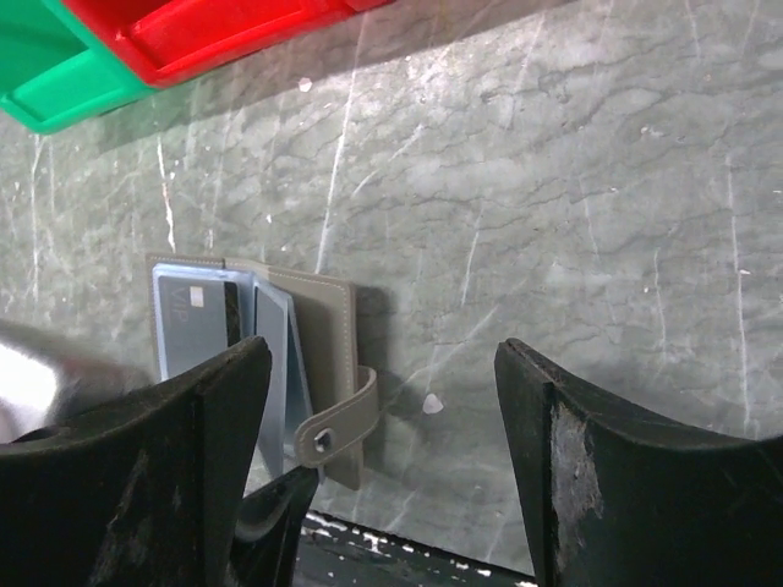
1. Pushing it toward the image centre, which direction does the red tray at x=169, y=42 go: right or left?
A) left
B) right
B)
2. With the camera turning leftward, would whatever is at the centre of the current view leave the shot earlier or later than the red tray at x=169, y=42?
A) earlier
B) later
A)
